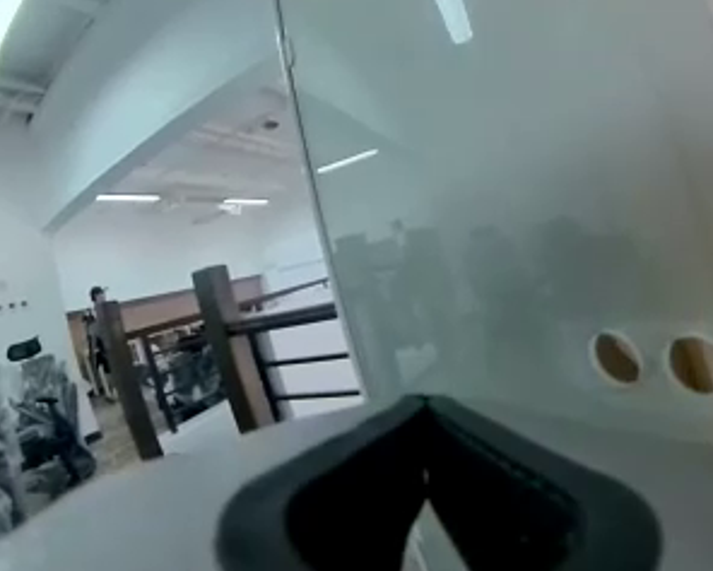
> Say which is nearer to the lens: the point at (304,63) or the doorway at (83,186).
The point at (304,63)
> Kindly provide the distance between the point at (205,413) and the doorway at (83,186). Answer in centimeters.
198 centimeters
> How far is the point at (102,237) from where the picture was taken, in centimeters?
312 centimeters
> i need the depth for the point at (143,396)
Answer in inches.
92 inches
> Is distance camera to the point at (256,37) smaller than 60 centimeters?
No
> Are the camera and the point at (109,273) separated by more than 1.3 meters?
Yes
